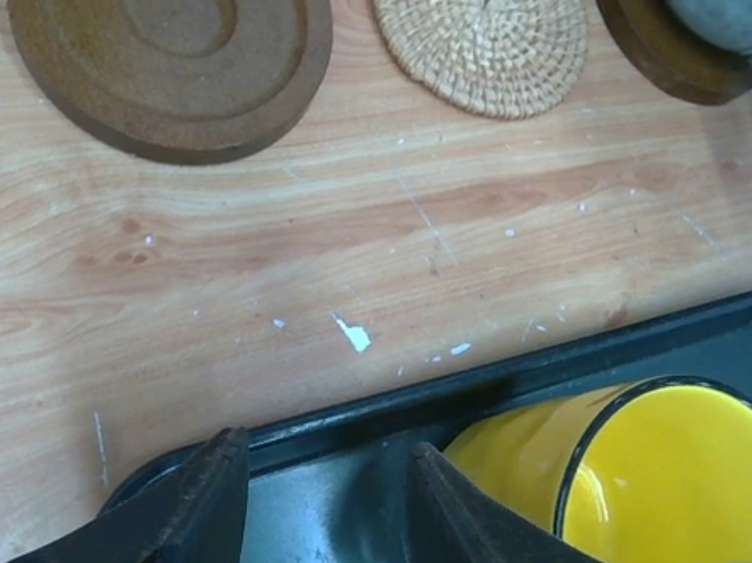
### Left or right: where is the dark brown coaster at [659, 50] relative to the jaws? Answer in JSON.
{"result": "right"}

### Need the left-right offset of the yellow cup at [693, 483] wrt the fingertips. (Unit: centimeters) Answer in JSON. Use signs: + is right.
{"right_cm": 11.6}

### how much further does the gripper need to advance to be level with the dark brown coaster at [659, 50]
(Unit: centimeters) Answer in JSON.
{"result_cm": 21.9}

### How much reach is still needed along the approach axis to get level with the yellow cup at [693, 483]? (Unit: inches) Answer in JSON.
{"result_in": 1.1}

